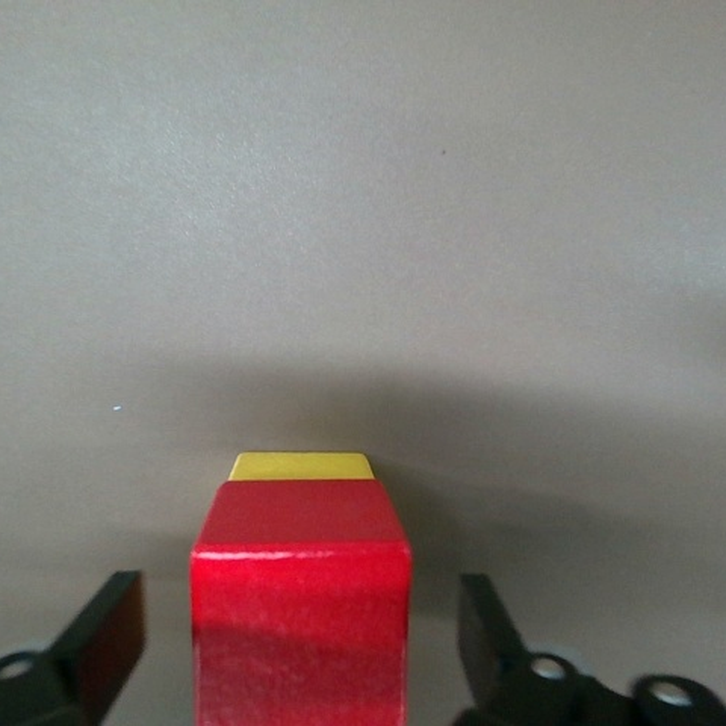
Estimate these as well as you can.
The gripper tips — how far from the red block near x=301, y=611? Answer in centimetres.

2.7 centimetres

